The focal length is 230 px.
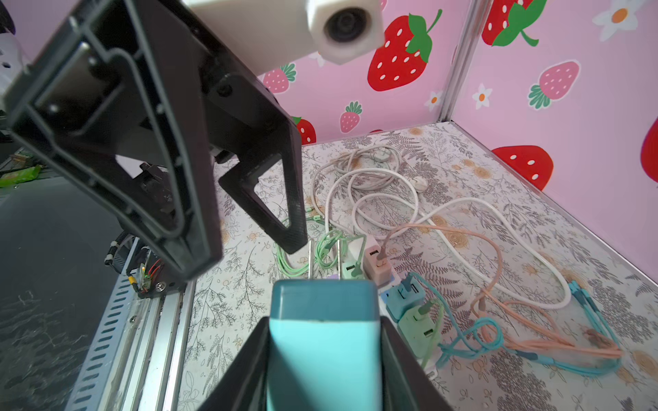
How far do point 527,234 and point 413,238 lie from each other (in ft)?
0.701

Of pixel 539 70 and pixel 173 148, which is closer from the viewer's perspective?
pixel 173 148

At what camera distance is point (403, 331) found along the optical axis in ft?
0.929

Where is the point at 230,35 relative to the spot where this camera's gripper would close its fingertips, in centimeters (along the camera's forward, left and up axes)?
(1.9, 4.6, 12.7)

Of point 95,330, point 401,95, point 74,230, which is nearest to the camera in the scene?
point 95,330

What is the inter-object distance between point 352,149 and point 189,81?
0.586m

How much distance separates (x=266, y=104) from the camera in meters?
0.136

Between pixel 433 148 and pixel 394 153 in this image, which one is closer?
pixel 394 153

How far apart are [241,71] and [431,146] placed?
62.5 centimetres

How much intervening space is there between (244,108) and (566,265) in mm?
543

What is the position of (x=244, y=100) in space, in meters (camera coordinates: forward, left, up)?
(0.126, 0.044, 0.051)

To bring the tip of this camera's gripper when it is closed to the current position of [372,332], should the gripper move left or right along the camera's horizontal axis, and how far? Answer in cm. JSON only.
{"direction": "right", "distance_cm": 1.7}

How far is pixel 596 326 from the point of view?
32.4 centimetres

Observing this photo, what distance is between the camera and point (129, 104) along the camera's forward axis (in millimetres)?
81

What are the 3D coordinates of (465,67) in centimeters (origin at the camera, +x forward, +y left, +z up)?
(66.4, -40.5, 35.9)

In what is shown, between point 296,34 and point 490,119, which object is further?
point 490,119

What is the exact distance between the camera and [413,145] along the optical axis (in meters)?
0.643

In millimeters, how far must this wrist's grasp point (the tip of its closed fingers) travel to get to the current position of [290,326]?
19

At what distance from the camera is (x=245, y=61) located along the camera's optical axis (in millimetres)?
129

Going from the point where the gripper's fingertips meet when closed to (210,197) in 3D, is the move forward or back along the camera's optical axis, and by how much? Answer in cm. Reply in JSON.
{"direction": "back", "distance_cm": 2.0}

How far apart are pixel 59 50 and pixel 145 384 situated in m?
0.381

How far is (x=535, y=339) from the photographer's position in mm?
317

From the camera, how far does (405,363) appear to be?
70 mm

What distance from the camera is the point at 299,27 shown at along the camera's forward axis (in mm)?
113

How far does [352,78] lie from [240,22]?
1.936ft

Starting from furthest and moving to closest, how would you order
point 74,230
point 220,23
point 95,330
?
point 74,230 → point 95,330 → point 220,23

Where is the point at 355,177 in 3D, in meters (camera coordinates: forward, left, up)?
(0.522, -0.069, 0.048)
